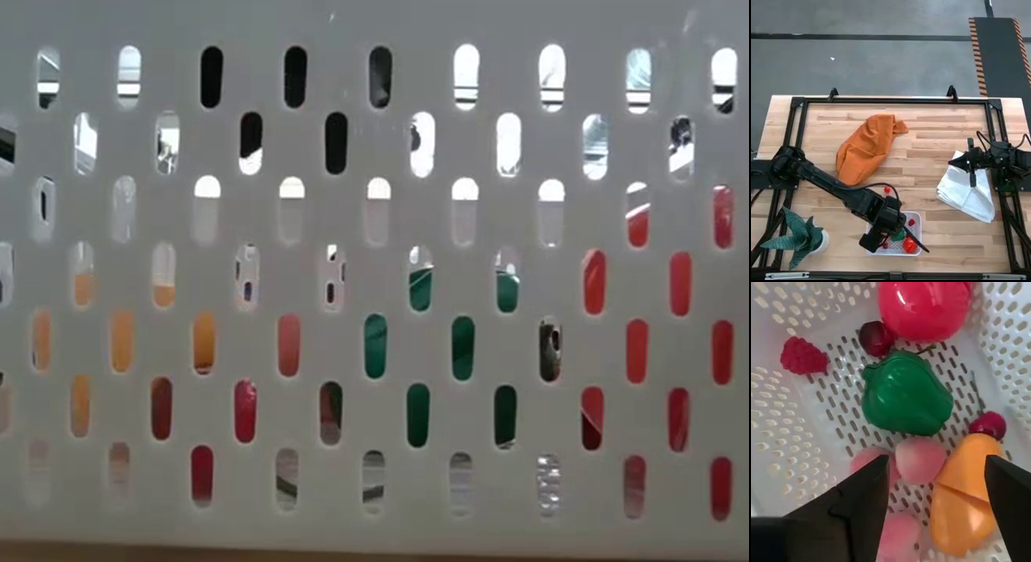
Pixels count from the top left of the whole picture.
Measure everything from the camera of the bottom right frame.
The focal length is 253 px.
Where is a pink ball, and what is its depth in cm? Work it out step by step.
Position in the image: (920, 460)
Edges: (895, 461), (945, 461)
Size in pixels = 945 - 895 = 50 px
Real size ≈ 3.1 cm
Distance from the camera = focal length · real size / size in pixels = 253 · 3.1 / 50 = 15.7 cm
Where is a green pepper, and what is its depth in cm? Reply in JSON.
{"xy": [906, 395], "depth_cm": 13.7}
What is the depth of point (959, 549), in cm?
14.9
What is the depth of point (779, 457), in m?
0.121
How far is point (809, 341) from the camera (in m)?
0.170
